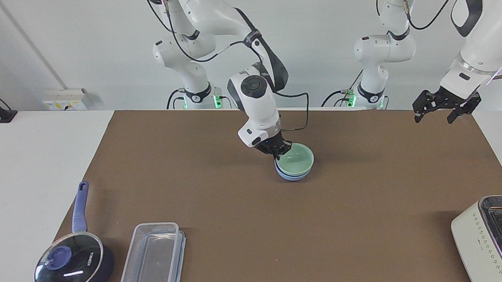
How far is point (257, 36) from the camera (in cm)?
78.8
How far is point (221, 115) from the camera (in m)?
1.225
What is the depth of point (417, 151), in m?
1.125
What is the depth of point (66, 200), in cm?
96.8
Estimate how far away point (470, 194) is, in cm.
102.1
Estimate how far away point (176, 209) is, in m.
0.960
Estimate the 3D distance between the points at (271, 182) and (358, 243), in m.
0.367
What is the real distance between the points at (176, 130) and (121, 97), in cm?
105.8
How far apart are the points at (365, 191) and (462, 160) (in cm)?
43.4
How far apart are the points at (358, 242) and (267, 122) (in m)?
0.482
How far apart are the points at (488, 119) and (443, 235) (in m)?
0.666
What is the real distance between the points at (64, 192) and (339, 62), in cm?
156.1
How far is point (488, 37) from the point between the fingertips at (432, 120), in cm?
27.5
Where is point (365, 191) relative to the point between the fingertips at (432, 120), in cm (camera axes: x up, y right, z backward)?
-21.8, -11.2, -24.7
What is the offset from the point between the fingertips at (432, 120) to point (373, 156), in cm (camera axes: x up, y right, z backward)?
-9.2, -5.6, -33.6
